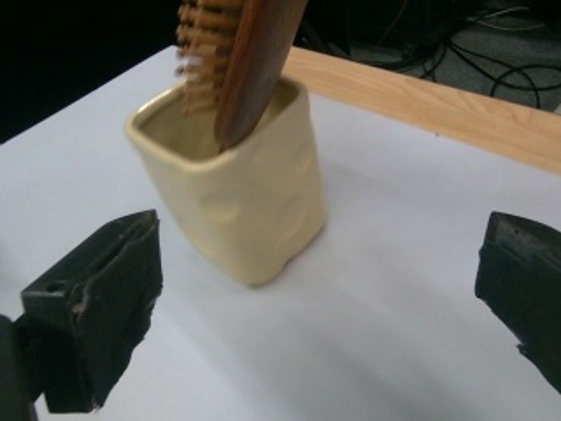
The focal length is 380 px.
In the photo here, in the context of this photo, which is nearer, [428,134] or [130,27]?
[428,134]

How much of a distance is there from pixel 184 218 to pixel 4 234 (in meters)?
0.217

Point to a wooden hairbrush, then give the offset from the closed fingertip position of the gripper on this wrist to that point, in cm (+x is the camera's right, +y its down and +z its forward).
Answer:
(237, 53), offset (-2.4, -6.4, 2.6)

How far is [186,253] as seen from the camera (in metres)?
0.281

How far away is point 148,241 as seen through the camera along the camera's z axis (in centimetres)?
8.3

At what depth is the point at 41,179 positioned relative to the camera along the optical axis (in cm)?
37.5

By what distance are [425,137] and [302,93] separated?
0.163 m

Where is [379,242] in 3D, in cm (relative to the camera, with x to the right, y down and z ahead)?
(6.7, 2.2, 25.7)

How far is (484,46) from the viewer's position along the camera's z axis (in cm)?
149.1

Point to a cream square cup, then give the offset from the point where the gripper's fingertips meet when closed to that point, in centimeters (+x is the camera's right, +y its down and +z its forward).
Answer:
(244, 200), offset (-2.6, -1.1, 7.7)

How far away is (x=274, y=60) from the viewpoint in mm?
153

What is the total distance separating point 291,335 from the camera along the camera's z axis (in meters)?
0.225

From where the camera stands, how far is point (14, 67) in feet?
3.250

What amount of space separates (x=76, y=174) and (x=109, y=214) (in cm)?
8.1

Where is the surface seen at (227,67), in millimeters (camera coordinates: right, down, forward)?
(-20, -54, 145)

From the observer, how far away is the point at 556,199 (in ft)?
0.831

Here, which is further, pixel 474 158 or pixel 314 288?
pixel 474 158

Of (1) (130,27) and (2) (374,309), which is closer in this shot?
(2) (374,309)

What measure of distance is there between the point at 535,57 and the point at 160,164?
164.5cm
